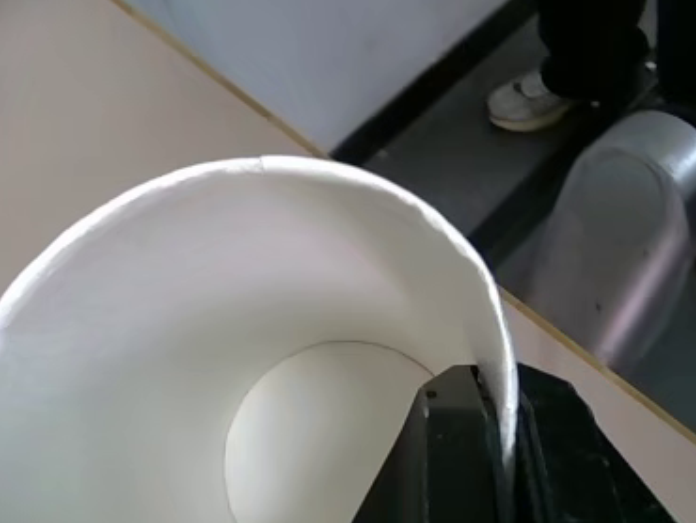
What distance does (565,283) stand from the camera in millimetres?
472

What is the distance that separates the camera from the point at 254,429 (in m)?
0.14

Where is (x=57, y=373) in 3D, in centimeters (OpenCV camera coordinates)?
(-3.5, 1.4, 9.1)

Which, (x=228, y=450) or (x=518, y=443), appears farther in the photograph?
(x=228, y=450)

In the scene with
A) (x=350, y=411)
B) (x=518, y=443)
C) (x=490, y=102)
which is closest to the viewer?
(x=518, y=443)

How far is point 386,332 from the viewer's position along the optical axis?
0.13 meters

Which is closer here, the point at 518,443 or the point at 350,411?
the point at 518,443

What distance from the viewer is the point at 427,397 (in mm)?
79

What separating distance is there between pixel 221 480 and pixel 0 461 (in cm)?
5.9

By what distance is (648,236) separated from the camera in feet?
1.31

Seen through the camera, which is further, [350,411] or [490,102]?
[490,102]

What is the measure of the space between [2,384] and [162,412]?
41mm

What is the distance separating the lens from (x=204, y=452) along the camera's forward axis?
0.14 metres

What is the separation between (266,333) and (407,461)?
64 millimetres

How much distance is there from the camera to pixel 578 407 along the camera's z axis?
7.4cm

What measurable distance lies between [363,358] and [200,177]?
6.6cm

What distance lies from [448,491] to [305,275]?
5.4 cm

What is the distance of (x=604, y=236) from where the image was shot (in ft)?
1.40

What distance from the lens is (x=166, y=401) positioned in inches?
4.83

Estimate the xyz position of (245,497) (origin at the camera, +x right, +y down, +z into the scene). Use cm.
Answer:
(-1.9, 4.5, 14.0)

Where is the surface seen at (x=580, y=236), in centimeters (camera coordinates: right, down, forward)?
(14.2, -1.5, 44.7)

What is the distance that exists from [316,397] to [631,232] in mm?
318

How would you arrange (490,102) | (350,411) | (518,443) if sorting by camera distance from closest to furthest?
(518,443) → (350,411) → (490,102)
